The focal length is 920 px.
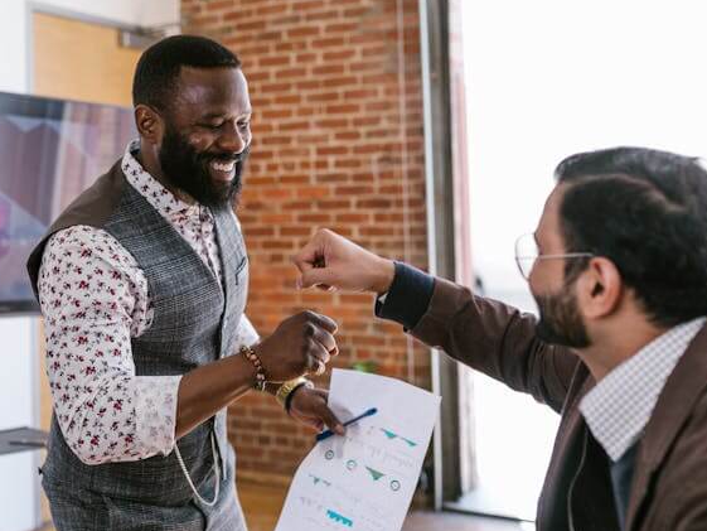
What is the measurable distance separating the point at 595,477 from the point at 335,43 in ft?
12.0

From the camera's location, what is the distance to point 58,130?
3.54 meters

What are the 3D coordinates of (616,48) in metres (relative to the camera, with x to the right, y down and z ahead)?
(1.19, -0.98, 4.17)

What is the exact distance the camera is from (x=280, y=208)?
4900 mm

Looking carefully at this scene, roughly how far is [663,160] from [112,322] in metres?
0.87

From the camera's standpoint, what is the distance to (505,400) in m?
5.01

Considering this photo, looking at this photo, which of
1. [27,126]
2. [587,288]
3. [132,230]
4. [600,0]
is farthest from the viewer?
[600,0]

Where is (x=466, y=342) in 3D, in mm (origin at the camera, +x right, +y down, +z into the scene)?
(220, 149, 1784)

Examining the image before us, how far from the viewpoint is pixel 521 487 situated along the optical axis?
15.0ft

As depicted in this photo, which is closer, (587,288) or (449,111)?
(587,288)

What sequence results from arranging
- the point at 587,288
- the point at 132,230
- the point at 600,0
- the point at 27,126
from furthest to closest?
the point at 600,0, the point at 27,126, the point at 132,230, the point at 587,288

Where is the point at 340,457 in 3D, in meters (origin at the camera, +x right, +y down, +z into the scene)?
(-0.02, 0.35, 1.65)

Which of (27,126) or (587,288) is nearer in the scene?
(587,288)

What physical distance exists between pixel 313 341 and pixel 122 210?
17.5 inches

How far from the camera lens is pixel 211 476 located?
1.78 meters

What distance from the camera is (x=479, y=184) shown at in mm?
4573

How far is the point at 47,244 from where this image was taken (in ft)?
5.12

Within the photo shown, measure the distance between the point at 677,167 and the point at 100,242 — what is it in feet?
3.01

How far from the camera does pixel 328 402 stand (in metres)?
1.71

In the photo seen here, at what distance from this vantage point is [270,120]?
4906 millimetres

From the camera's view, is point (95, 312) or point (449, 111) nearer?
point (95, 312)

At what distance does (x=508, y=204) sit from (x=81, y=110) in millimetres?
2075

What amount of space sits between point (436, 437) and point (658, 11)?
221cm
